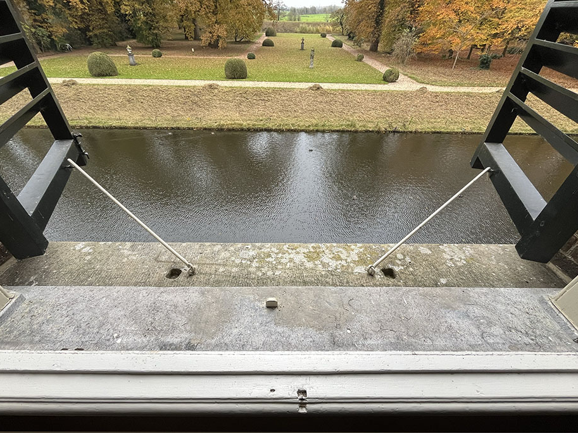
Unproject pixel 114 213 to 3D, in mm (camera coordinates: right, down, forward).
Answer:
(-2302, -41, 3863)

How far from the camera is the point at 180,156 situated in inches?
219

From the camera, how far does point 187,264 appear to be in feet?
6.23

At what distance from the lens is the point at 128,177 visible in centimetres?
470

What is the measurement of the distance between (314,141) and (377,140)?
1.45 meters

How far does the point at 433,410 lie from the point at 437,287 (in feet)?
2.91

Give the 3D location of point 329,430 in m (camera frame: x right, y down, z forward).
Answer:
(0.12, 0.62, 0.85)

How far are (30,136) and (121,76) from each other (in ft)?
22.5

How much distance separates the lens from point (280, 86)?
1048cm

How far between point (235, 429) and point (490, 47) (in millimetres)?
21347

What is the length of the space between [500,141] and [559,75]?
16.7m

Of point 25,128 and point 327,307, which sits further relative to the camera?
point 25,128

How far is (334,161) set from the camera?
5.65m

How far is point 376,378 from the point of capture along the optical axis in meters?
0.80

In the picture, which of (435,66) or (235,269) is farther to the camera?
(435,66)

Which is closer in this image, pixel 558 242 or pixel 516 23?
pixel 558 242

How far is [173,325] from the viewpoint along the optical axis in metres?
1.24

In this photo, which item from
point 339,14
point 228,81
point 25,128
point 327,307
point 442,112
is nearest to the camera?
point 327,307

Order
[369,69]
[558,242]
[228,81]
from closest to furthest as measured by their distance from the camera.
[558,242] → [228,81] → [369,69]

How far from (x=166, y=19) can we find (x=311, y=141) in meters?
17.7

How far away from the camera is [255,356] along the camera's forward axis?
0.86 meters

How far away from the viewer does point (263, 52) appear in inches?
757

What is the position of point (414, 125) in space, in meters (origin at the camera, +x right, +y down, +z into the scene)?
(3.16, -2.30, 7.44)
